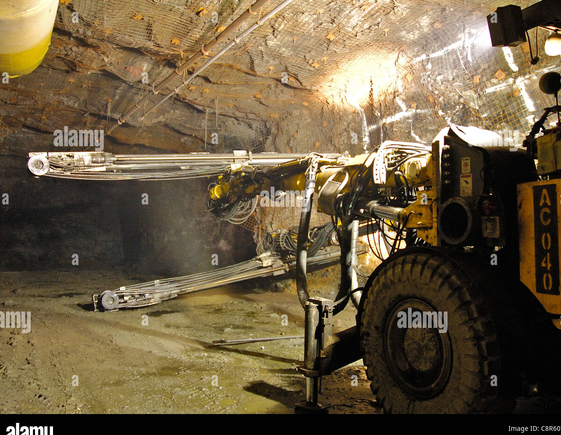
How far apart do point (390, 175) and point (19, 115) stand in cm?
988

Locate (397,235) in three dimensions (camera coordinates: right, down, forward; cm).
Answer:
(101, 16, 360)

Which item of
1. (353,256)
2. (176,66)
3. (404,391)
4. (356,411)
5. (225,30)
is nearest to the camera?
(404,391)

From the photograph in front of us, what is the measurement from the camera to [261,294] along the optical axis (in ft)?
31.4

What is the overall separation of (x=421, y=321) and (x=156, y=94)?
796 centimetres

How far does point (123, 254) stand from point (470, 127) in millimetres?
13089

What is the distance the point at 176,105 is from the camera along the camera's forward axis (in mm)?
9902

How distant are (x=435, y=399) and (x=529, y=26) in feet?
8.68

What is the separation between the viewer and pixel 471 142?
290 cm

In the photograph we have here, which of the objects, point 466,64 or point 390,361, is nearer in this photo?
point 390,361

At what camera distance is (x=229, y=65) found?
772 centimetres

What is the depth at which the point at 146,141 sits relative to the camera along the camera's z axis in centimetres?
1165

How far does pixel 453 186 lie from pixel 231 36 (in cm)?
489

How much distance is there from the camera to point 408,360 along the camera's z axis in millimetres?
2885

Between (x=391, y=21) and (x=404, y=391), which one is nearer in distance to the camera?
(x=404, y=391)

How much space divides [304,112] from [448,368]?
27.2 ft

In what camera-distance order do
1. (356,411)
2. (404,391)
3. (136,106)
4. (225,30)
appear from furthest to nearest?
(136,106)
(225,30)
(356,411)
(404,391)

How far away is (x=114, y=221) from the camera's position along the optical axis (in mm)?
14133

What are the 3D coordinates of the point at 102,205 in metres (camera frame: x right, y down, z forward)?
(-5.89, -0.41, 13.95)

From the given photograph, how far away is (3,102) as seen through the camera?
9.48 metres

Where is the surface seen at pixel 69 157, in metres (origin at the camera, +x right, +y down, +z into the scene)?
(-2.50, -0.71, 5.01)

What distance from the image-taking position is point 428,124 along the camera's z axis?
23.5 ft
